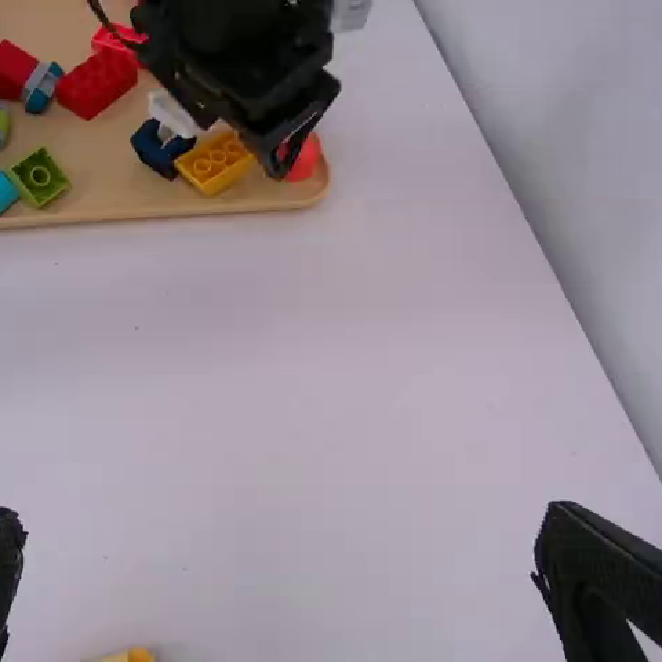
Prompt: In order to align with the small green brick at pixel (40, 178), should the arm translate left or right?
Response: Should be left.

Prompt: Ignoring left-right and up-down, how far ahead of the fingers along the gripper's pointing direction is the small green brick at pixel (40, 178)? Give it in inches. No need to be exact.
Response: Close to 13 inches.

